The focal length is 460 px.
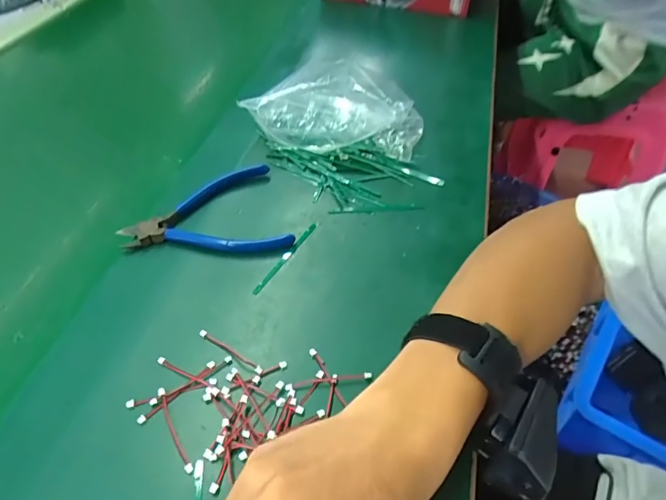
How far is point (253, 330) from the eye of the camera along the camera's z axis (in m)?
0.342

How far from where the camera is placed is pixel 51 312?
362mm

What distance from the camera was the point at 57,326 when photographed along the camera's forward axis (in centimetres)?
34.9

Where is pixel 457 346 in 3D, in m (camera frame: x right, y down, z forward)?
(0.068, 0.053, 0.254)

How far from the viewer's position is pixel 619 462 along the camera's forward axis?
0.439 m

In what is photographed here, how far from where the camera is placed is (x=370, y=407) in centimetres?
22.6

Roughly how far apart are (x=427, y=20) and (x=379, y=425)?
711mm

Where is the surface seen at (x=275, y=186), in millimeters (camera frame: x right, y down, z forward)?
(-57, -64, 461)

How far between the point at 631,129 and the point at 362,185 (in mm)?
1004

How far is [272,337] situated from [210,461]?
0.304 ft

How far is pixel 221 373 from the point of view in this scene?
317 millimetres

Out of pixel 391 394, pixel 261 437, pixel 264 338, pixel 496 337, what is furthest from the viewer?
pixel 264 338

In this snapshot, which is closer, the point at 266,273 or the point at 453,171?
the point at 266,273

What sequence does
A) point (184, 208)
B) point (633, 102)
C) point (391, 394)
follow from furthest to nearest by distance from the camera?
1. point (633, 102)
2. point (184, 208)
3. point (391, 394)

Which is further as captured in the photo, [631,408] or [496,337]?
[631,408]

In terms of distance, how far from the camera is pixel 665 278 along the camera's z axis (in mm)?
275

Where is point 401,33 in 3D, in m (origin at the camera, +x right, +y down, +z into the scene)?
(0.115, -0.363, 0.777)

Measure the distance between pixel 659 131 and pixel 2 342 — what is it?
1.389 m

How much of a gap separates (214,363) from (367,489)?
0.164m

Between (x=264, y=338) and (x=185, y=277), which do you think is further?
(x=185, y=277)

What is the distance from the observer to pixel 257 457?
7.97 inches

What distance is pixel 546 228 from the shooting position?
31.6 cm

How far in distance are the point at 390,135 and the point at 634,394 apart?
529mm
